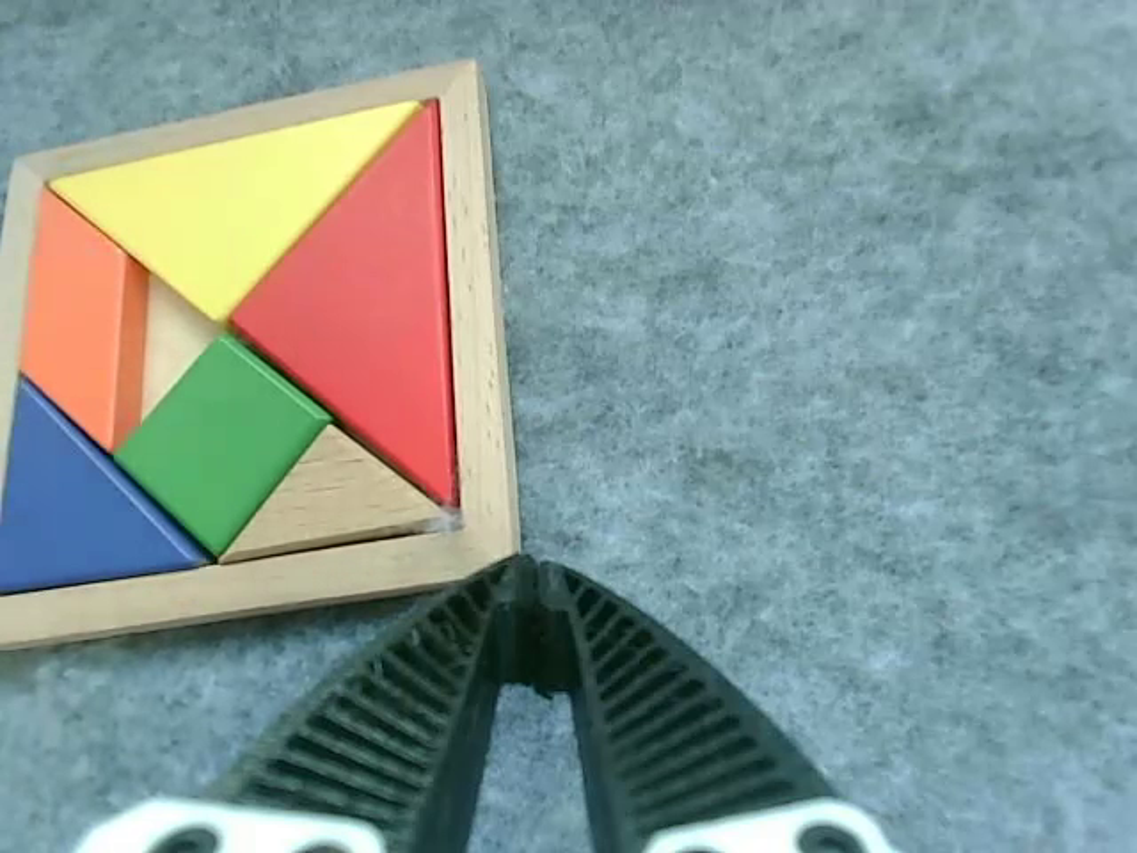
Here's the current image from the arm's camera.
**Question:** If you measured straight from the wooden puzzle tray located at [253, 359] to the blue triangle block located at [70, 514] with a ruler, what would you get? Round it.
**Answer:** 2 inches

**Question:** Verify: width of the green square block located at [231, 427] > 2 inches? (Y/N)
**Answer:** N

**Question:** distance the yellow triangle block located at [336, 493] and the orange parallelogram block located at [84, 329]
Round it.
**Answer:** 3 inches

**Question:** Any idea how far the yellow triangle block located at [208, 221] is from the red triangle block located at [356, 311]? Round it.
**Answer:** 2 inches

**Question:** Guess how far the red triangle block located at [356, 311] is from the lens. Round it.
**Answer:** 6 inches

